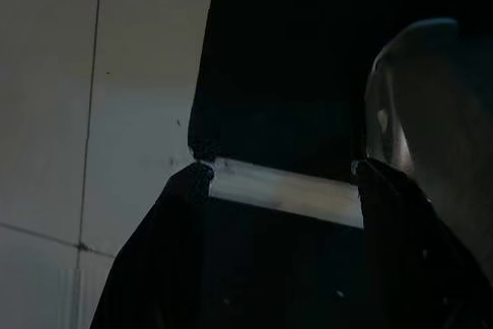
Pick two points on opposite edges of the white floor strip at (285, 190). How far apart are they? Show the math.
Real size ~ 6.6 cm
Edges: (281, 210), (289, 173)
Size in the image = sqrt((289 - 281)**2 + (210 - 173)**2) = 38 px
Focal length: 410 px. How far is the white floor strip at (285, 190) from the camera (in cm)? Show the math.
Depth = focal length * real size / size in the image = 410 * 6.6 / 38 = 71.2 cm
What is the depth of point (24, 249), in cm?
82.3
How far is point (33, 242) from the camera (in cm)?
81.5
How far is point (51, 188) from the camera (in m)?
0.775
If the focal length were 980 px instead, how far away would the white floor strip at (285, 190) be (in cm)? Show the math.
Depth = focal length * real size / size in the image = 980 * 6.6 / 38 = 170.2 cm
